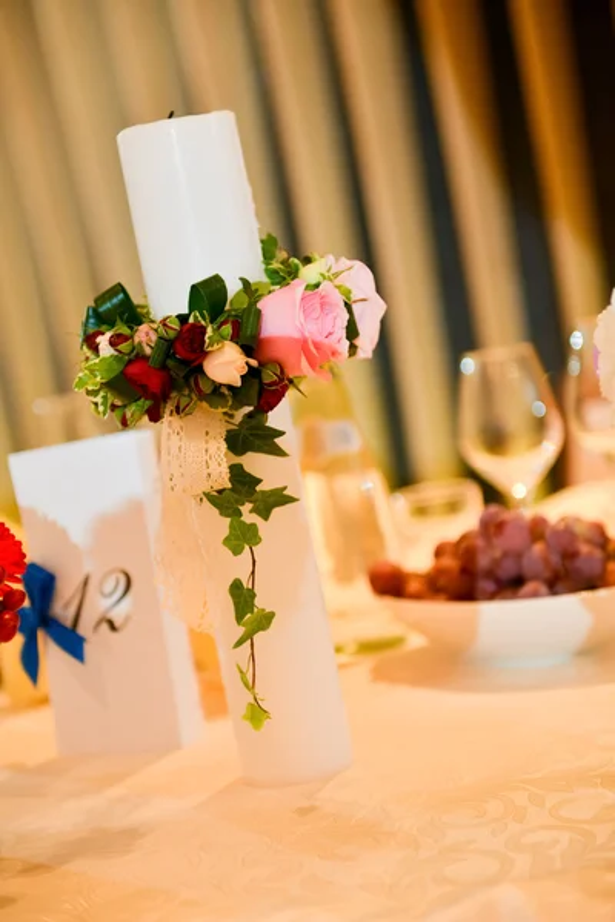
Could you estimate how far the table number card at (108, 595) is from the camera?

94.3 cm

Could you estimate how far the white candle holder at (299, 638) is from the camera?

86.0 cm

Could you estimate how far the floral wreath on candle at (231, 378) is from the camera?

80.6 cm

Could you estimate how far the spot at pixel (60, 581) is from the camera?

95.5 cm

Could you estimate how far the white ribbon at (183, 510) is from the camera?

86.9 cm

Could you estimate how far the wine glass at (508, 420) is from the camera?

110.4 cm

